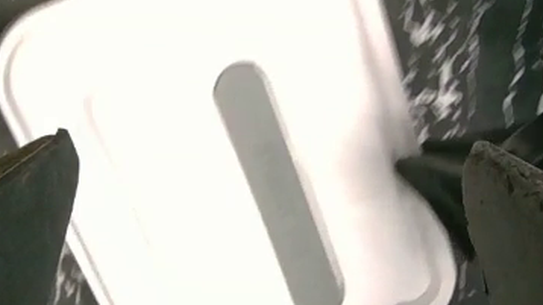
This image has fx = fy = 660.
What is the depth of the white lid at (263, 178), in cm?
42.2
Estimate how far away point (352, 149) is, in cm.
43.2
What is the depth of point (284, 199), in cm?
41.5
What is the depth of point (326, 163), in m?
0.425
